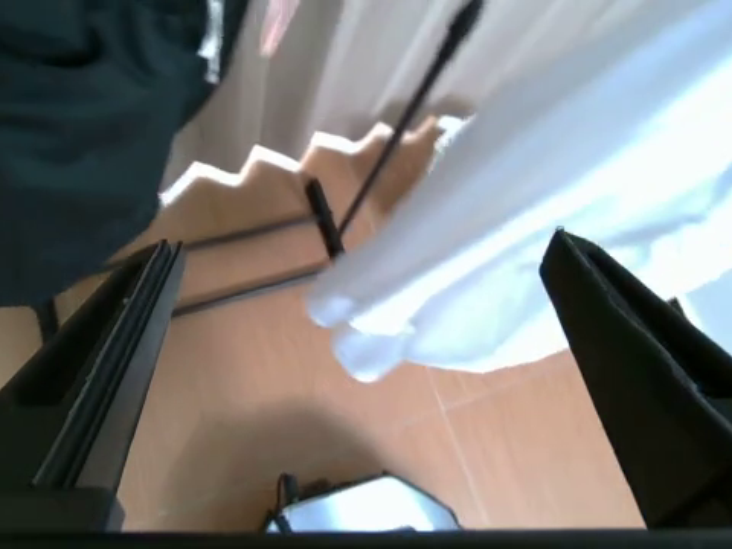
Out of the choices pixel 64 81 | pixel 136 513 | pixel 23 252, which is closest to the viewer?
pixel 64 81

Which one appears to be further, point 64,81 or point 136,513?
point 136,513

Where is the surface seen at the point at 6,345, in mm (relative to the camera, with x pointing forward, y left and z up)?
(1086, 833, -165)

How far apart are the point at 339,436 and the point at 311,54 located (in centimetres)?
89.6

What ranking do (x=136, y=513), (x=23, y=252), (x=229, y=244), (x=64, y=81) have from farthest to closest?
(x=229, y=244)
(x=136, y=513)
(x=23, y=252)
(x=64, y=81)

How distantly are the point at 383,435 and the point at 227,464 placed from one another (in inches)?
15.35

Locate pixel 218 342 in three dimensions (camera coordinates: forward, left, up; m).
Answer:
(1.235, 0.373, -0.171)

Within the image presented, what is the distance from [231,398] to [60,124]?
3.010 ft

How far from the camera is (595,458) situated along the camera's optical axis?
1.411 metres

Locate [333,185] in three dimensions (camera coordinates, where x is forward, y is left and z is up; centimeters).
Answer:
(149.3, 10.2, 26.8)

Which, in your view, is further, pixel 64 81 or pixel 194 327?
pixel 194 327

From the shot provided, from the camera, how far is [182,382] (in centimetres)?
117.7

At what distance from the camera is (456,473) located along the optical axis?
1.290 m

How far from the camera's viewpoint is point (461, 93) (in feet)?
5.024

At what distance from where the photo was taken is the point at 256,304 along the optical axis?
1.299 meters

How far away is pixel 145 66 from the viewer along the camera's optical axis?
0.408 meters

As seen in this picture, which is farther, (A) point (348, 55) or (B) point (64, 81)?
(A) point (348, 55)

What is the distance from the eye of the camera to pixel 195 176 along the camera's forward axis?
1.365m

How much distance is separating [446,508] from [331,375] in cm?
41.9

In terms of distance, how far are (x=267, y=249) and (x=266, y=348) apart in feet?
0.907

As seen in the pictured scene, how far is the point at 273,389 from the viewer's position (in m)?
1.235

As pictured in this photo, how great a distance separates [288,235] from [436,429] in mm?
655

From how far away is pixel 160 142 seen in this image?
1.859 ft
